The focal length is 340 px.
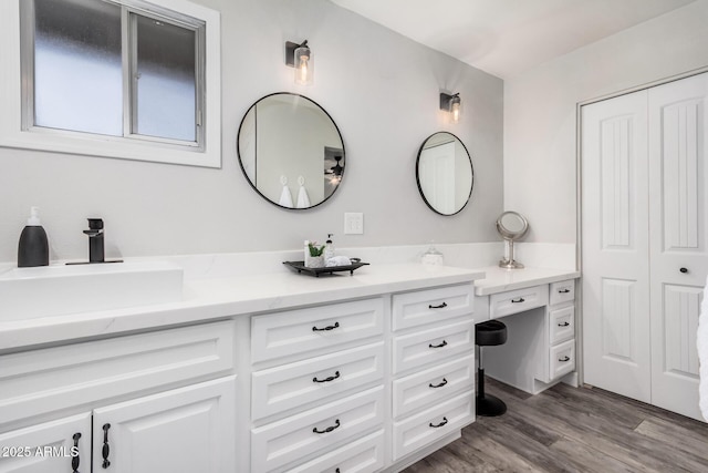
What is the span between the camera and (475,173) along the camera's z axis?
2.71 metres

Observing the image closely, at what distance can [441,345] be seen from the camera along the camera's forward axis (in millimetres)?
1633

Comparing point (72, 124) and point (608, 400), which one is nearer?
point (72, 124)

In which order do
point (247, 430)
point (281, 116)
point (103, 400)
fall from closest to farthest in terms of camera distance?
point (103, 400) → point (247, 430) → point (281, 116)

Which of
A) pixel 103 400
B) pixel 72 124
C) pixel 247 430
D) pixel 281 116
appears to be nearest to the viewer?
pixel 103 400

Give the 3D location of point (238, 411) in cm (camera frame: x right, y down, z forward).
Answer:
(-38, 58, 111)

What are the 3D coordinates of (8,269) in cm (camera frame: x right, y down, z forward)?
(-121, 12, 118)

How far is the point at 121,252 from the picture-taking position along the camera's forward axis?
1390 millimetres

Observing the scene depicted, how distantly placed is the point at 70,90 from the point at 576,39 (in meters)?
2.95

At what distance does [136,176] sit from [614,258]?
2886 millimetres

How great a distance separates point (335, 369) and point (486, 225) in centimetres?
197

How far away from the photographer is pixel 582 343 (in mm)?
2484

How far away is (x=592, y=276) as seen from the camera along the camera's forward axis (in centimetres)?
244

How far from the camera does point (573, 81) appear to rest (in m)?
2.49

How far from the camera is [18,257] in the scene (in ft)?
3.85

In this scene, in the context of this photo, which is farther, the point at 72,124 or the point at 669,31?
the point at 669,31

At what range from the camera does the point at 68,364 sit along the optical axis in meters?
0.86

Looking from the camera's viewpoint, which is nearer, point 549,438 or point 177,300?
point 177,300

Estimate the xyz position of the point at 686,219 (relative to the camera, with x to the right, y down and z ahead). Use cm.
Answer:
(198, -10, 201)

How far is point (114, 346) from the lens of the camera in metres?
0.91

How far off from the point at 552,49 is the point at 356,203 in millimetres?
1889

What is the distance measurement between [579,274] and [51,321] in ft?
9.48

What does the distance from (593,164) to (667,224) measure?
594 mm
